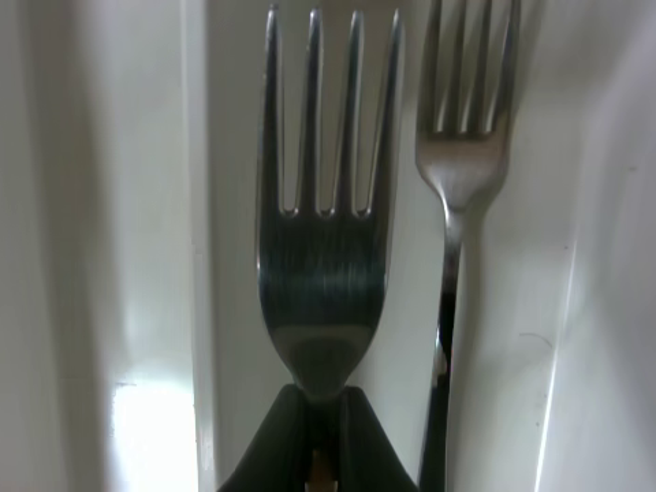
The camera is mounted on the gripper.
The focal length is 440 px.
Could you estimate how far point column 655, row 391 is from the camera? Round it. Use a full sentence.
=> In this image, the depth of point column 655, row 391 is roughly 5 inches.
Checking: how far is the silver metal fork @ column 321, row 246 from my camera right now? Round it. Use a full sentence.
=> The silver metal fork @ column 321, row 246 has a depth from the camera of 4 inches.
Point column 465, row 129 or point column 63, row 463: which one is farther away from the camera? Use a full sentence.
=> Of point column 465, row 129 and point column 63, row 463, the one with the larger depth is point column 63, row 463.
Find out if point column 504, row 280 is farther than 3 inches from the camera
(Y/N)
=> Y
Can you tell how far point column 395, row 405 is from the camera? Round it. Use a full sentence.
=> Point column 395, row 405 lies at roughly 6 inches from the camera.
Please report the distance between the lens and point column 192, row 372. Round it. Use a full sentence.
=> Seen from the camera, point column 192, row 372 lies at a depth of 6 inches.
